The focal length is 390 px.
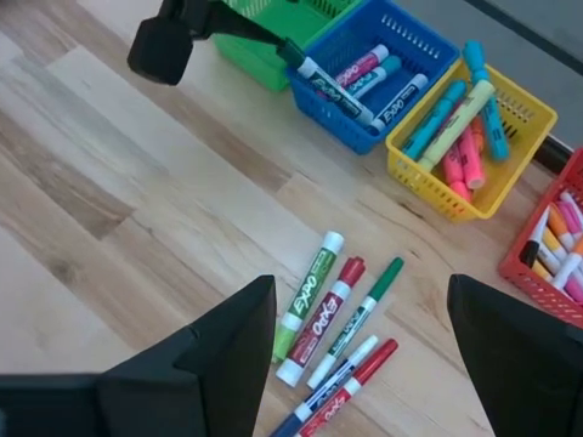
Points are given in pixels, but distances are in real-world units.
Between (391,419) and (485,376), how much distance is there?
26.7cm

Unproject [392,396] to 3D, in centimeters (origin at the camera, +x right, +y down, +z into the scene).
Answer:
(8.5, 14.8, 32.1)

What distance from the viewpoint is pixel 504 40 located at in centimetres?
163.3

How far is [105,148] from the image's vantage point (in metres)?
0.393

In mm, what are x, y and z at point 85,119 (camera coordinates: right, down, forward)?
(-200, -97, 403)

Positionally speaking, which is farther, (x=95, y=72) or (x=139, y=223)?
(x=95, y=72)

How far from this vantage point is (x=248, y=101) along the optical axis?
0.422m

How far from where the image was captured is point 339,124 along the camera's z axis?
374mm

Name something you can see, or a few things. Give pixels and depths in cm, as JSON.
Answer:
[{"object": "table", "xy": [83, 193], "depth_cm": 37.5}]

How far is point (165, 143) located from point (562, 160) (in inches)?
16.19

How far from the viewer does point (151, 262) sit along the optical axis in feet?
1.162

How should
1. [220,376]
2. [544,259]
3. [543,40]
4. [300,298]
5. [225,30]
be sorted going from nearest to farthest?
[220,376], [225,30], [300,298], [544,259], [543,40]

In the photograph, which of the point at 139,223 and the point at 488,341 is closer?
the point at 488,341

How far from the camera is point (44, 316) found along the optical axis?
0.334 m

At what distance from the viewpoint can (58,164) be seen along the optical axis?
1.261ft

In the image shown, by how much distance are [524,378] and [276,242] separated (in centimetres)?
30.3

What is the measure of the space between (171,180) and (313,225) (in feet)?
0.462

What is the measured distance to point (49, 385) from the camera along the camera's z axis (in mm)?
38
